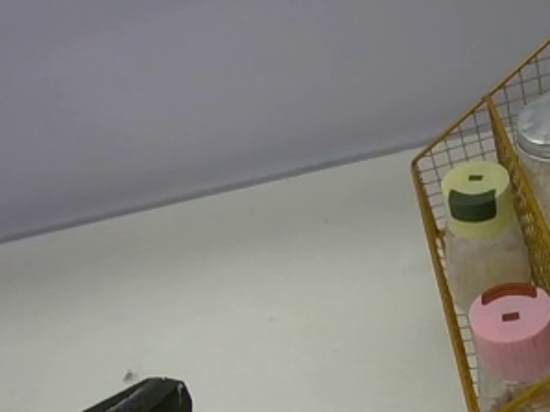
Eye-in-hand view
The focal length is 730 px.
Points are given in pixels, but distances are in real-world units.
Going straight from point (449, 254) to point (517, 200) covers 6.2 cm.
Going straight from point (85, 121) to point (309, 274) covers 34.2 cm.
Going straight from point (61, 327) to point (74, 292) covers 5.1 cm.
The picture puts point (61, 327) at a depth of 78.2 cm.
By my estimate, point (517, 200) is 47.6 cm from the camera.
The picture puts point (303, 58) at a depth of 78.4 cm.
